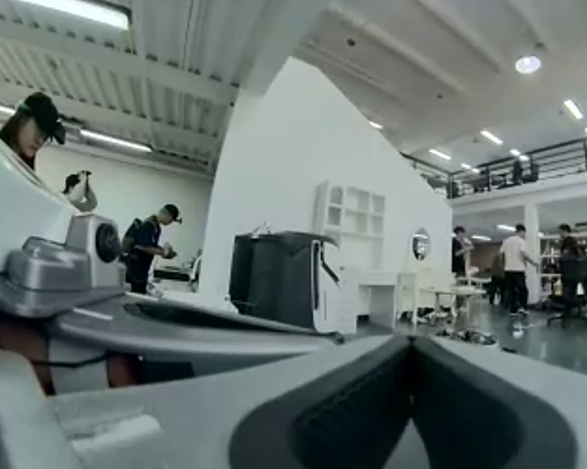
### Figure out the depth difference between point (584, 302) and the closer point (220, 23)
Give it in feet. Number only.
1.1

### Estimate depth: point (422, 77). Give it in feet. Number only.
20.8

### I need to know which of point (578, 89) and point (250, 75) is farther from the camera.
point (578, 89)

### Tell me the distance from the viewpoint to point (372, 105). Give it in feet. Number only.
26.1

